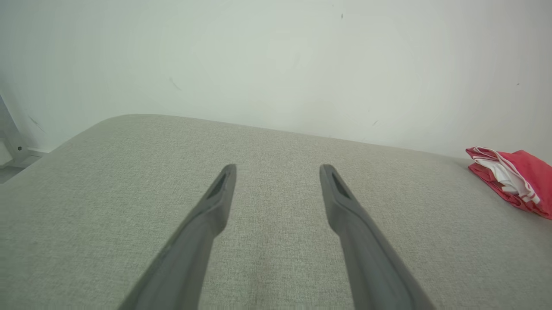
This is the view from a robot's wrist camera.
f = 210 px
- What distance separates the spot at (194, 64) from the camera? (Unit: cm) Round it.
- Close to 52 centimetres.
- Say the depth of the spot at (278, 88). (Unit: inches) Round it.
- Roughly 22 inches.
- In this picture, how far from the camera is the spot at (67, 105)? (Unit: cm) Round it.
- Around 57 centimetres.
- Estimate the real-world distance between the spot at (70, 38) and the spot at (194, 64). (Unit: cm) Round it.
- Around 31 centimetres.
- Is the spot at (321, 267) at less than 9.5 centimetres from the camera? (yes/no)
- No
